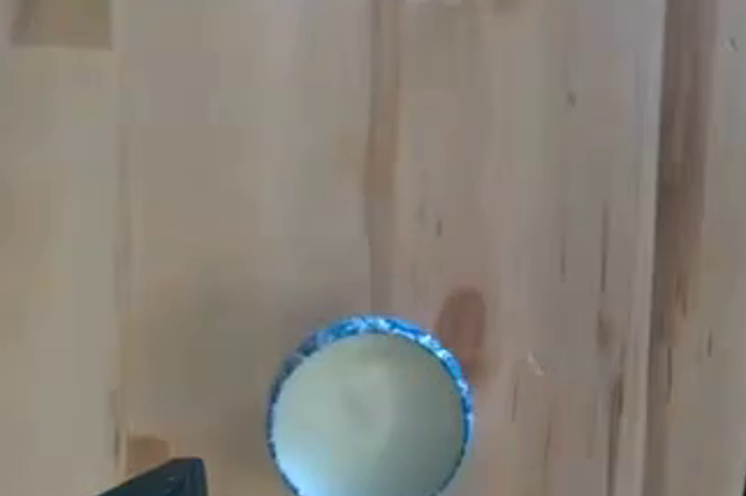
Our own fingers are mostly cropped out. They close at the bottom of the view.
Q: Camera view: the round candle tin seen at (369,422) left or right of the gripper?
A: left
